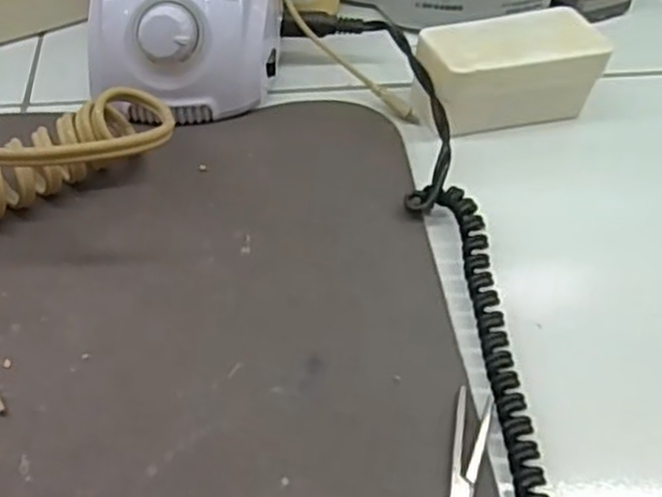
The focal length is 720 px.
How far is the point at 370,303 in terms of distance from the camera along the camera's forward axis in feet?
1.070

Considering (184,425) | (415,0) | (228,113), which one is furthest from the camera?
(415,0)

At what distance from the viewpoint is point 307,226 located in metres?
0.350

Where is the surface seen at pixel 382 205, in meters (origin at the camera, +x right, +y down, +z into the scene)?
(0.021, -0.021, 0.363)

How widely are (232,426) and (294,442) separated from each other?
23mm

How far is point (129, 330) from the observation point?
299 millimetres

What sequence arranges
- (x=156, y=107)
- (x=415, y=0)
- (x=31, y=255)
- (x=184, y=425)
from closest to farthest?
(x=184, y=425), (x=31, y=255), (x=156, y=107), (x=415, y=0)

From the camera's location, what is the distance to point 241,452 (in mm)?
270

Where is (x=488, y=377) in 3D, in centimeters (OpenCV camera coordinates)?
(5.5, 4.8, 30.4)

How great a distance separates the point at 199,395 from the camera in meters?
0.283

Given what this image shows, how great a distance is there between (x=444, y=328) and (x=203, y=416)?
0.349 ft

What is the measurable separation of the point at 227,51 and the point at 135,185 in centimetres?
8.5

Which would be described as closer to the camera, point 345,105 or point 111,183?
point 111,183

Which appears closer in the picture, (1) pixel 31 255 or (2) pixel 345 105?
(1) pixel 31 255

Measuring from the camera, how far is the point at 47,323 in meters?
0.294

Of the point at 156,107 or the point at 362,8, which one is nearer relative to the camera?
the point at 156,107

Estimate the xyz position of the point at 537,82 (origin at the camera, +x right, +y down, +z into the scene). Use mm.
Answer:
(96, -83, 391)

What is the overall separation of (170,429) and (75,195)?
0.138 meters

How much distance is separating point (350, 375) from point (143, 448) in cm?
8.7

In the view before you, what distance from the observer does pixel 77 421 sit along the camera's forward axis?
10.51 inches

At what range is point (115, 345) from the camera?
29.3 centimetres

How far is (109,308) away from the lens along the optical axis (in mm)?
304
